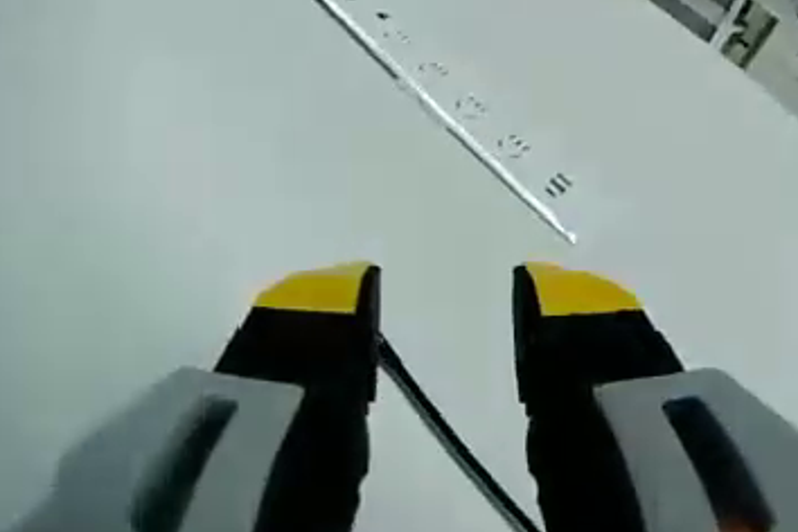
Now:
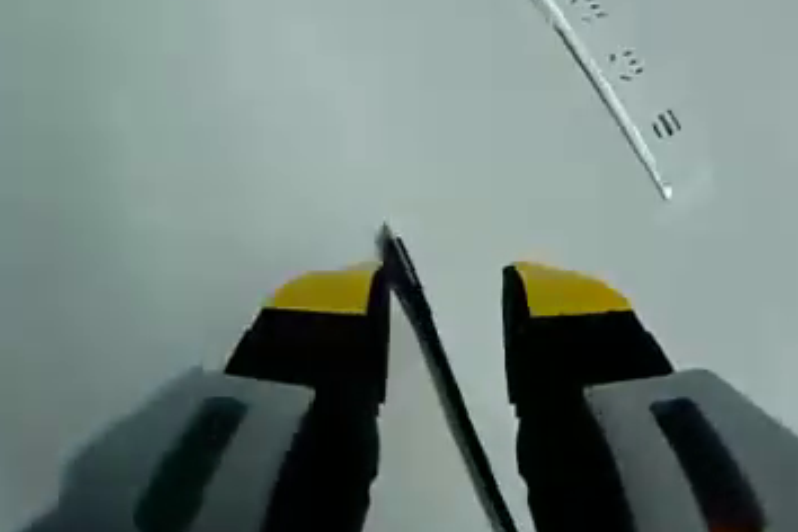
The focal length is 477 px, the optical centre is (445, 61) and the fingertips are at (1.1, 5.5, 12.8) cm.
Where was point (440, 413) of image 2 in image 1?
[427, 431]
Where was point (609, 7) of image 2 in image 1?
[490, 102]
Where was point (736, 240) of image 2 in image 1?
[645, 262]
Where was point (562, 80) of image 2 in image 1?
[456, 169]
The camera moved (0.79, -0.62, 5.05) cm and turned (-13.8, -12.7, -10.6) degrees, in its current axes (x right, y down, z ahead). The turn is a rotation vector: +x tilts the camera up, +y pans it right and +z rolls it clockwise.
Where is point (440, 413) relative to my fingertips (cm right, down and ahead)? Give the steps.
In image 1: (427, 431)
Lens distortion: too large to triangulate
Estimated depth ≈ 13.4 cm
Right of the camera ≈ -0.2 cm
Down from the camera ≈ 12.4 cm
Offset = (right, down, depth) − fingertips = (-0.2, 12.4, 13.4) − (1.1, 5.5, 12.8) = (-1.3, 6.9, 0.6) cm
Between the fingers? no
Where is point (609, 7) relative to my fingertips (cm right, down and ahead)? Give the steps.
In image 1: (490, 102)
Lens distortion: small
Corrected for the turn = (490, 102) rotated by (13.8, 12.7, 10.6) degrees = (603, 4)
Shift in x = 603 − 609 = -6 px, too small to triangulate
Estimated depth ≈ 29.9 cm
Right of the camera ≈ 10.8 cm
Down from the camera ≈ -3.6 cm
Offset = (right, down, depth) − fingertips = (10.8, -3.6, 29.9) − (1.1, 5.5, 12.8) = (9.7, -9.1, 17.1) cm
Between the fingers? no
